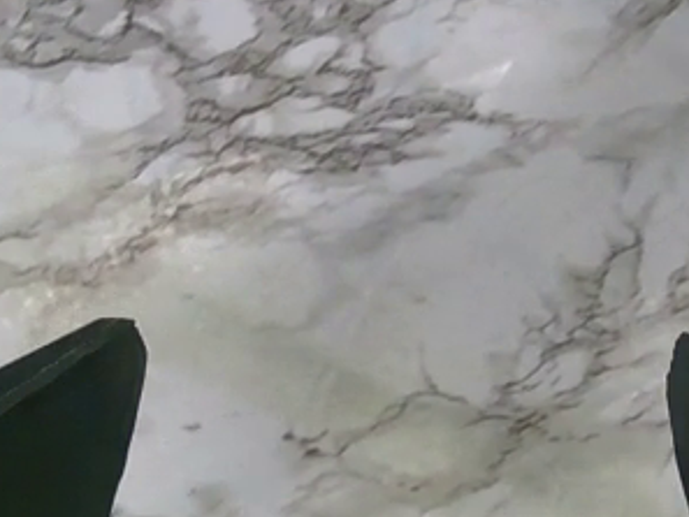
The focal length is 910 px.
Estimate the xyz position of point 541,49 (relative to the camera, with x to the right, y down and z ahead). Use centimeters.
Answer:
(7.2, -7.6, 32.6)

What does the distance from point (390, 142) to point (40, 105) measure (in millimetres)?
119

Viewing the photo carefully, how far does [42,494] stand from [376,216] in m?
0.216

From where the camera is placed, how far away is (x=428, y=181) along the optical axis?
32.4 cm

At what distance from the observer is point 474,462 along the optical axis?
0.329 m

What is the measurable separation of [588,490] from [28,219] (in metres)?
0.220

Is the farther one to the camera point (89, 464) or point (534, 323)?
point (534, 323)

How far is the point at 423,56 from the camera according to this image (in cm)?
32.3

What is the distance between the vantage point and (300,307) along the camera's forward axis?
0.322 metres

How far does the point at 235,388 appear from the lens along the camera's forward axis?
1.055 feet

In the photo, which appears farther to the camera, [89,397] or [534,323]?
[534,323]

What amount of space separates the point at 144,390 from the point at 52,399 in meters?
0.204

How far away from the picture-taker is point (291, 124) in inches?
12.60

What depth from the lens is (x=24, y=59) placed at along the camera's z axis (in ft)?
1.027

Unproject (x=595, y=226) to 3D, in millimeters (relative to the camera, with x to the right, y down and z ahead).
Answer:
(93, -12, 329)

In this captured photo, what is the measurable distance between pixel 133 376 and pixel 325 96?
188 millimetres

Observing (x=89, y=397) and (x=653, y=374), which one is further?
(x=653, y=374)

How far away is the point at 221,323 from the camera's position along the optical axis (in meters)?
0.320

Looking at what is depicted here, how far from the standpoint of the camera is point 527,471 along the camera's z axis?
0.330 meters

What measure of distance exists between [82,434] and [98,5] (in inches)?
8.66

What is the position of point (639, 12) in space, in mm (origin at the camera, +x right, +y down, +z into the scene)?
(110, -92, 328)
